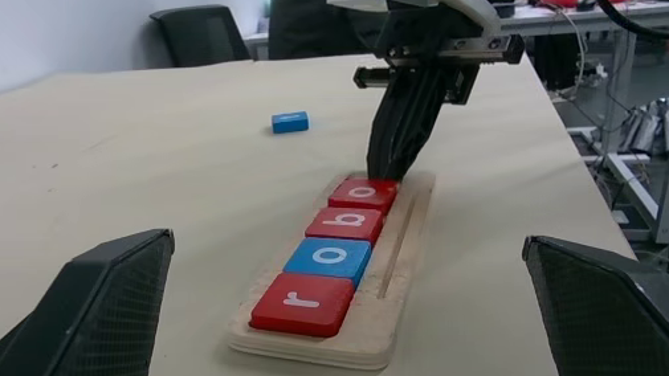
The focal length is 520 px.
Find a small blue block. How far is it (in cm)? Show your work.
Pixel: (296, 122)
Opposite edges: (272, 124), (307, 121)
Span in the image = sqrt((307 - 272)^2 + (124 - 121)^2) = 35 px
True span ≈ 3.0 cm
Depth = focal length * true span / span in the image = 520 * 3.0 / 35 = 44.6 cm
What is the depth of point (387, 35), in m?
0.280
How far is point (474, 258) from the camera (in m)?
0.239
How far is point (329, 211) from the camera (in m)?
0.263
